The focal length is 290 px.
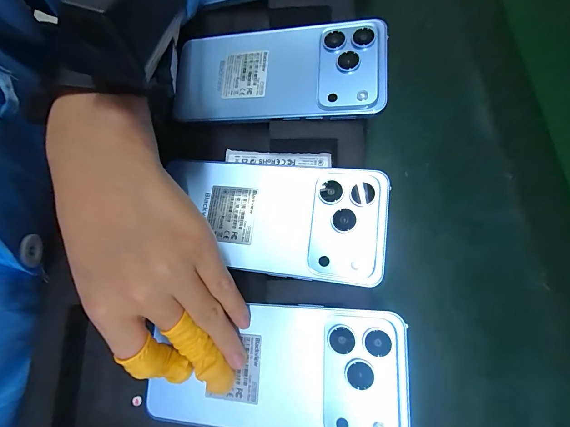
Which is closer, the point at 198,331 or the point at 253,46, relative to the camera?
the point at 198,331

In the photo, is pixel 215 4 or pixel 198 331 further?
pixel 215 4

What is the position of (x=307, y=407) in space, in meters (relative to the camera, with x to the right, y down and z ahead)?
(0.014, 0.116, 0.175)

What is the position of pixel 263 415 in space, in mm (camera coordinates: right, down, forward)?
(-13, 123, 178)

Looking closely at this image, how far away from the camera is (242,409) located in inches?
7.12

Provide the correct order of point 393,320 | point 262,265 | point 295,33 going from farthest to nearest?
point 295,33 → point 262,265 → point 393,320

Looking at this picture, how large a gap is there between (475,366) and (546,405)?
0.050m

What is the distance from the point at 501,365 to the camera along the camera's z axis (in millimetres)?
209

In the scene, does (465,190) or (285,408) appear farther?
(465,190)

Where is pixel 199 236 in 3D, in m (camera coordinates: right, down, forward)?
(-0.044, 0.012, 0.150)

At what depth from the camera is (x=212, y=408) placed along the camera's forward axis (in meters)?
0.184

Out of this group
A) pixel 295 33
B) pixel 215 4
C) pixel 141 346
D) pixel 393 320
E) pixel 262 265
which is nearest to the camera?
pixel 141 346

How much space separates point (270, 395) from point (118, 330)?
9.9 cm

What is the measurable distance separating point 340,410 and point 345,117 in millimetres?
187

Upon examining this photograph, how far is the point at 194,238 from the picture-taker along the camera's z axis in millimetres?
148

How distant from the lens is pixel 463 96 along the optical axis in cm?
25.5

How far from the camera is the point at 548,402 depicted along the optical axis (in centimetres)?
20.2

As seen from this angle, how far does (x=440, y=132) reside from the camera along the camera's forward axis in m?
0.251

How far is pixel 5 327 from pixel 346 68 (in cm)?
27.1

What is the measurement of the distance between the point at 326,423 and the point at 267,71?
0.239 metres

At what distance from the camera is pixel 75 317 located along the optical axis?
0.645 ft

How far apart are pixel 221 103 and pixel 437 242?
7.78 inches

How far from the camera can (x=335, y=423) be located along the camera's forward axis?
16.8 centimetres
